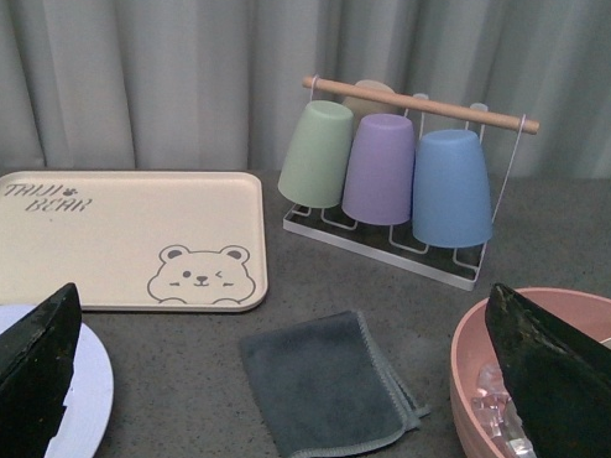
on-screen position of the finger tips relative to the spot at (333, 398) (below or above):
above
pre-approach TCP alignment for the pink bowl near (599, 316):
right 28.1 centimeters and down 21.3 centimeters
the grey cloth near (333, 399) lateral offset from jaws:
right 7.4 centimeters
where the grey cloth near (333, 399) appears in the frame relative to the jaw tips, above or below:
below
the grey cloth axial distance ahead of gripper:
18.8 centimeters
